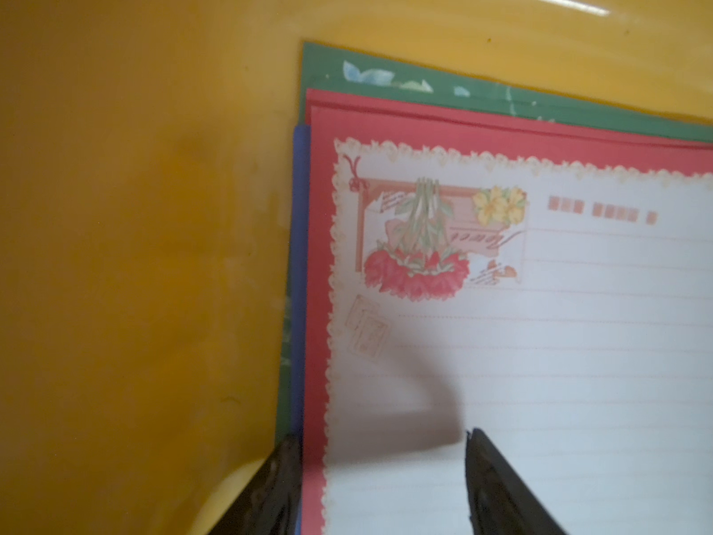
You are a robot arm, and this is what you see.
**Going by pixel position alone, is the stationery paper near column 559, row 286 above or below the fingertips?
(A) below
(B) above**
B

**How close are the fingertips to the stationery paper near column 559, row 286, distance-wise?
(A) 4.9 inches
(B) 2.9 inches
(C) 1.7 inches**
B

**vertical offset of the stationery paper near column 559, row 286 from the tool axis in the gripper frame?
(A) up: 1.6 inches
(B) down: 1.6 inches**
A

